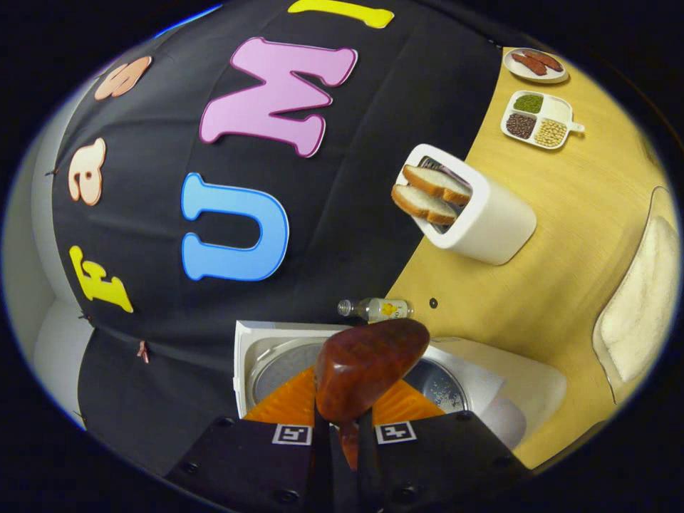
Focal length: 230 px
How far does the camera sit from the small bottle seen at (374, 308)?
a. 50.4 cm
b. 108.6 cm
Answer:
a. 50.4 cm
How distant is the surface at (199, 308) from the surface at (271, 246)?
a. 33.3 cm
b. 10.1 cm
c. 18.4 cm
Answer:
a. 33.3 cm
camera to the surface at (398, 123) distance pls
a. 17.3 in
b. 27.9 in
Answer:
a. 17.3 in
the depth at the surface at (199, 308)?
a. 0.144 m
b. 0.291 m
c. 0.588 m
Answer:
c. 0.588 m
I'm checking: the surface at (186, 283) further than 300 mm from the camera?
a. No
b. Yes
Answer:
b. Yes
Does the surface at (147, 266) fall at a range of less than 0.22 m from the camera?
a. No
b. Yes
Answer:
a. No
